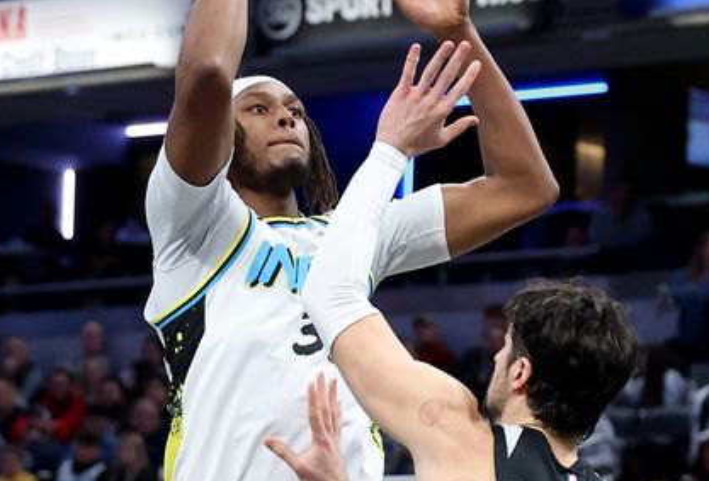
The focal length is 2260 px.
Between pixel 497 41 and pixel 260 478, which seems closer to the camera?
pixel 260 478

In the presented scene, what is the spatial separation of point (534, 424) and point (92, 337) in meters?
15.2

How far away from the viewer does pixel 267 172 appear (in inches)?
215

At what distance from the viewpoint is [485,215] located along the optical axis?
555cm

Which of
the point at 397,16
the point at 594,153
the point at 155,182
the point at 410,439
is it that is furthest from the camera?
the point at 594,153

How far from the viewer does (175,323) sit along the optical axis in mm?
5309

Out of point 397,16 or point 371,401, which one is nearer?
point 371,401

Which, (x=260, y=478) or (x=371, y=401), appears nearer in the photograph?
(x=371, y=401)

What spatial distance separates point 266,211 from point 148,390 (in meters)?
11.6

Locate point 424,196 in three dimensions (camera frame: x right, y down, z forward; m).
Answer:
(0.17, -0.11, 5.60)

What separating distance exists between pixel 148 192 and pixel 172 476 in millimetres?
670

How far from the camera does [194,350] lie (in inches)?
208

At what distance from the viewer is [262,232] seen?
17.6ft

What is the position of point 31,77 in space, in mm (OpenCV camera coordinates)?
(-2908, -1469, 20344)

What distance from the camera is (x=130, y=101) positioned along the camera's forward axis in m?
21.9

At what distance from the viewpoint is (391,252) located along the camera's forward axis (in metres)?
5.53

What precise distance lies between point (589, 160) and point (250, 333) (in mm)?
17450

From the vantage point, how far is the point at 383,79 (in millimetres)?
20719

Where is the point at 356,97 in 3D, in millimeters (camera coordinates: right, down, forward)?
(18, -1490, 23565)

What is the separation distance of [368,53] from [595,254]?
2.56 metres

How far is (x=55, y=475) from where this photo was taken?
16746mm

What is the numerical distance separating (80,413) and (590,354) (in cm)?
1372

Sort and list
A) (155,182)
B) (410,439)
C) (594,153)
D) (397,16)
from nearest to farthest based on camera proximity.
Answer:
(410,439), (155,182), (397,16), (594,153)
